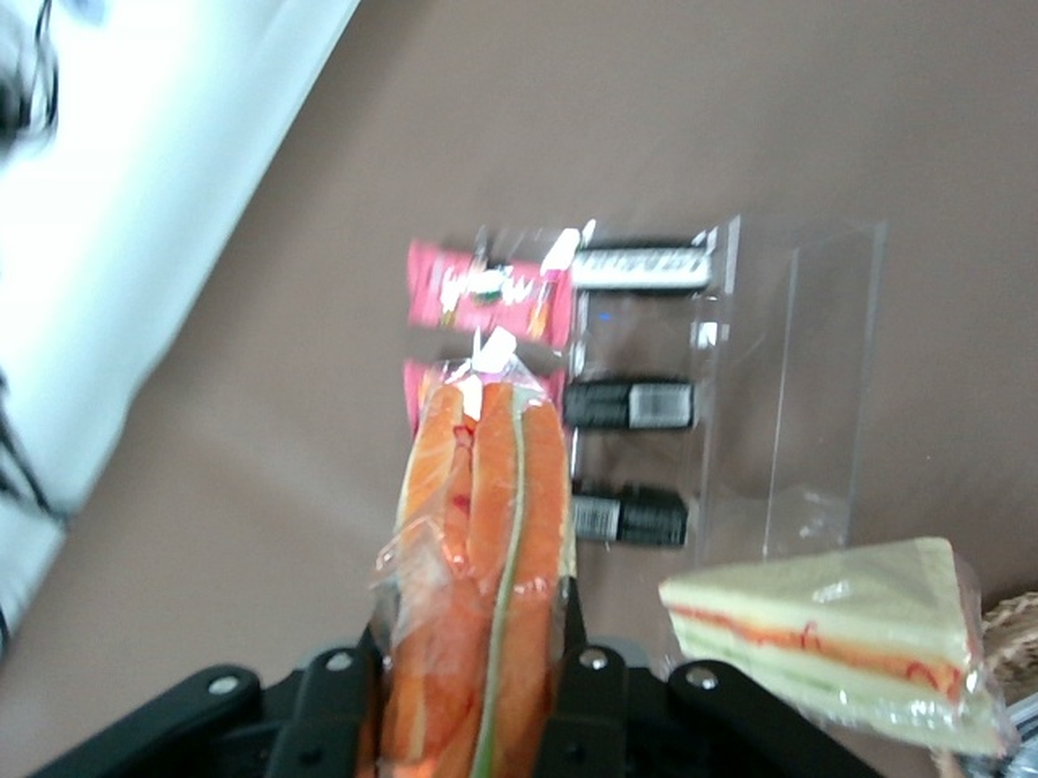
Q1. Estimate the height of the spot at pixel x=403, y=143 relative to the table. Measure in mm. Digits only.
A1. 0

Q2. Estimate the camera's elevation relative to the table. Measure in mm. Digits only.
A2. 495

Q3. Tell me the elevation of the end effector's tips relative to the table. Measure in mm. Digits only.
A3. 352

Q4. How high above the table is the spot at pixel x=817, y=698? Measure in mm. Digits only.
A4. 214

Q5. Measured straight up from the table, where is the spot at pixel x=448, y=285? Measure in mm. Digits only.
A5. 69

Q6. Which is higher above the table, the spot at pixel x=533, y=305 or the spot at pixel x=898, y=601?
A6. spot at pixel x=898, y=601

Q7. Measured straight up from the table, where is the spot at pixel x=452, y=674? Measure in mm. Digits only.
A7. 392

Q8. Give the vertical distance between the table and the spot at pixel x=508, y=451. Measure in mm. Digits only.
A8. 341

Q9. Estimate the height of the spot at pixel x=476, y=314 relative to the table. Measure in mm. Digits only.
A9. 68

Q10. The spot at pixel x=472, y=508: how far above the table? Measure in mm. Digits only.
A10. 359

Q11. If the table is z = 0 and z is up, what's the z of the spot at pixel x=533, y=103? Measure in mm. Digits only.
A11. 0

